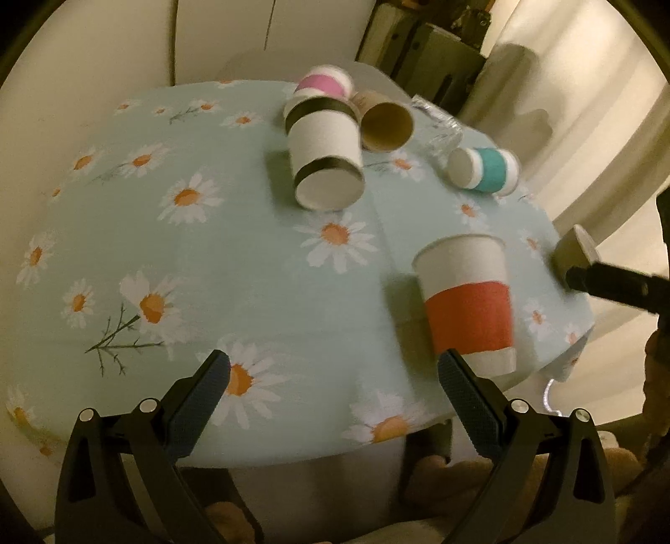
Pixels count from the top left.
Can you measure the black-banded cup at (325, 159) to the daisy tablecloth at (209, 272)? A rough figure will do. 0.11 meters.
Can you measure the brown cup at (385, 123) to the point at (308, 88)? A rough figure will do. 0.10 meters.
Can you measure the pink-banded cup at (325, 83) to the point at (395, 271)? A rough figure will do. 0.23 meters.
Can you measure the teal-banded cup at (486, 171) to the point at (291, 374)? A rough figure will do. 0.31 meters.
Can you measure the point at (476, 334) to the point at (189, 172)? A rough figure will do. 0.27 meters.
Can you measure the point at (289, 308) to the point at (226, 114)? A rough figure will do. 0.27 meters.
